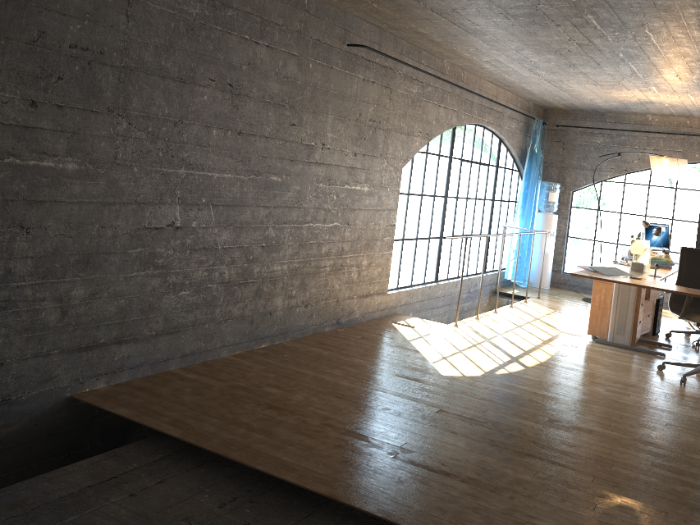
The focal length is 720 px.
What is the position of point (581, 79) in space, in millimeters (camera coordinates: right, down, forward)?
(2391, -1877, 7307)

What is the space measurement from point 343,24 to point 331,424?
10.0 ft

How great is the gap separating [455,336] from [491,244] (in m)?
15.7

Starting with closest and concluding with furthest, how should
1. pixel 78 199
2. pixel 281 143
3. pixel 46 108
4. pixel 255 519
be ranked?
pixel 255 519
pixel 46 108
pixel 78 199
pixel 281 143

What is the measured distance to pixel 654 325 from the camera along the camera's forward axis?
24.5ft

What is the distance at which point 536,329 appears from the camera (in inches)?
279

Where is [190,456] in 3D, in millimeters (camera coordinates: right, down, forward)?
(-729, 879, 3453)

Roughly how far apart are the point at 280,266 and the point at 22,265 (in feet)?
6.84

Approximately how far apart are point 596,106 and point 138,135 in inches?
279

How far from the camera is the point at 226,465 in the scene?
134 inches

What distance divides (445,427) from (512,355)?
2.03 meters

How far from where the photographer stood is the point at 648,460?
3.90 meters

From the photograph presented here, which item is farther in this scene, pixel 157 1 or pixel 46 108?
pixel 157 1

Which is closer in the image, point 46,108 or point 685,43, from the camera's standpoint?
point 46,108

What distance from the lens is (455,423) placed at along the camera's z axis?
410 cm

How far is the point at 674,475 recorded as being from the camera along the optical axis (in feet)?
12.3

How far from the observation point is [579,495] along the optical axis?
132 inches

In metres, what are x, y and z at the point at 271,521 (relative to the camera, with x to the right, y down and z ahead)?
(-0.31, 0.99, 2.96)

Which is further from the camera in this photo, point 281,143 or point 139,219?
point 281,143

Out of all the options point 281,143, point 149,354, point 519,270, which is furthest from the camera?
point 519,270

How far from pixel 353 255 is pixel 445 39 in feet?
6.57

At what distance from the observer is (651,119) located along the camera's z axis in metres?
9.55

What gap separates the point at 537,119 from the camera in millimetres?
9540
